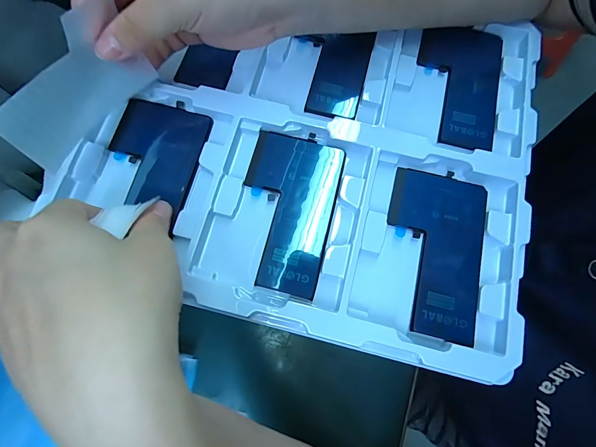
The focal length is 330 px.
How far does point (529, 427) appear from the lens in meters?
0.18

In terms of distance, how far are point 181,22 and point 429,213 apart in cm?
19.4

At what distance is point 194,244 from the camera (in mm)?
217

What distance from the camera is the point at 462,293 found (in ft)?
0.70

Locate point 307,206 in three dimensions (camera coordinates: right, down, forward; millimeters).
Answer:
(7, -11, 227)

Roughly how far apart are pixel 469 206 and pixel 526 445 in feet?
0.47

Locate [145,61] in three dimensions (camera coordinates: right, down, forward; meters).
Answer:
(-0.101, -0.107, 0.217)

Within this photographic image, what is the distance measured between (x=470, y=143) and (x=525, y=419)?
18.0 centimetres

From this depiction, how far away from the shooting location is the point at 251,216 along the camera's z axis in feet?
0.75

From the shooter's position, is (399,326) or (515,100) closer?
(399,326)

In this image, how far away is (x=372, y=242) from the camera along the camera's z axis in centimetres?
22.1

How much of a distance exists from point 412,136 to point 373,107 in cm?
4.0

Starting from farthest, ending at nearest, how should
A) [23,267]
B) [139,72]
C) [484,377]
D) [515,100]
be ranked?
[515,100], [139,72], [484,377], [23,267]

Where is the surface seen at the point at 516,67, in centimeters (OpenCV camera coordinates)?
(17.3, -12.3, 26.1)

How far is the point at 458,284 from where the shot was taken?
0.704ft

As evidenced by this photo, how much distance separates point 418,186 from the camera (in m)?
0.23

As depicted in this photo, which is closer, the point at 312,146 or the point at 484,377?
the point at 484,377

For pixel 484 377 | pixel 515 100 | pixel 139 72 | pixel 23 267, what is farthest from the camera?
pixel 515 100

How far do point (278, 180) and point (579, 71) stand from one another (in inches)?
16.02

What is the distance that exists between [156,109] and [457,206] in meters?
0.23

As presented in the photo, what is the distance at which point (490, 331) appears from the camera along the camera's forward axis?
21.1cm

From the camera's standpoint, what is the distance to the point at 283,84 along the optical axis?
0.26m

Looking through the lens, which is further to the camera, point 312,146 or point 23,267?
point 312,146
